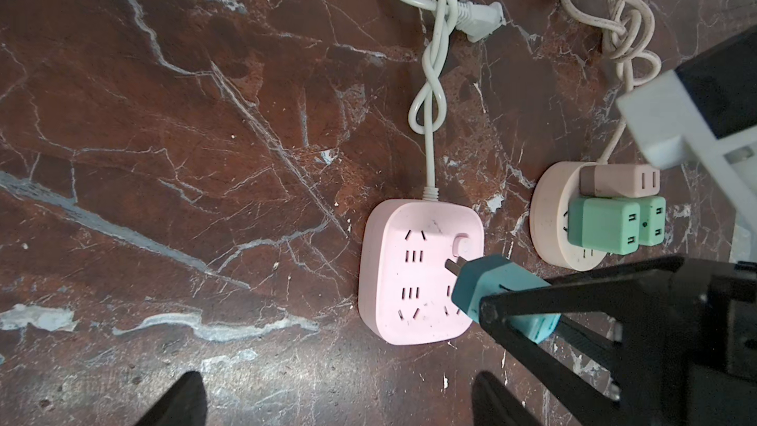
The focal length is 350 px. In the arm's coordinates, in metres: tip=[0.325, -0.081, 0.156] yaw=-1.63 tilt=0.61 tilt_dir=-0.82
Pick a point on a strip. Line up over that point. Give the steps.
Strip: pixel (406, 272)
Where the gripper would land: (236, 270)
Gap right in the image ~ 0.113 m
Gap up in the image ~ -0.006 m
Image right, in the arm's axes = (cos(yaw), sin(yaw)) = (cos(-1.63), sin(-1.63)) = (-0.059, -0.998)
Image up, in the arm's axes = (-sin(yaw), cos(yaw)) = (0.998, -0.059)
Move = gap right * image right + gap up * image up = 0.113 * (-0.059, -0.998) + (-0.006) * (0.998, -0.059) = (-0.013, -0.112) m
Goal = tip + move = (0.325, -0.081) + (-0.013, -0.112) = (0.312, -0.193) m
Distance to move = sqrt((-0.013)**2 + (-0.112)**2) = 0.113 m
Lined up before moving (within 0.02 m)? 0.113 >= 0.02, so no
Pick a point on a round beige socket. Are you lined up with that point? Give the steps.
Round beige socket: pixel (552, 217)
Where the gripper would land: (236, 270)
Gap right in the image ~ 0.282 m
Gap up in the image ~ 0.023 m
Image right, in the arm's axes = (cos(yaw), sin(yaw)) = (cos(-1.63), sin(-1.63)) = (-0.059, -0.998)
Image up, in the arm's axes = (-sin(yaw), cos(yaw)) = (0.998, -0.059)
Move = gap right * image right + gap up * image up = 0.282 * (-0.059, -0.998) + 0.023 * (0.998, -0.059) = (0.006, -0.283) m
Goal = tip + move = (0.325, -0.081) + (0.006, -0.283) = (0.331, -0.364) m
Distance to move = sqrt(0.006**2 + (-0.283)**2) = 0.283 m
Lined up (within 0.02 m)? 0.283 >= 0.02, so no
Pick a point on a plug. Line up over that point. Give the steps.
Plug: pixel (492, 290)
Where the gripper would land: (236, 270)
Gap right in the image ~ 0.115 m
Gap up in the image ~ 0.000 m
Image right, in the arm's axes = (cos(yaw), sin(yaw)) = (cos(-1.63), sin(-1.63)) = (-0.059, -0.998)
Image up, in the arm's axes = (-sin(yaw), cos(yaw)) = (0.998, -0.059)
Move = gap right * image right + gap up * image up = 0.115 * (-0.059, -0.998) + 0.000 * (0.998, -0.059) = (-0.007, -0.115) m
Goal = tip + move = (0.325, -0.081) + (-0.007, -0.115) = (0.318, -0.196) m
Distance to move = sqrt((-0.007)**2 + (-0.115)**2) = 0.115 m
Lined up before moving (within 0.02 m)? 0.115 >= 0.02, so no
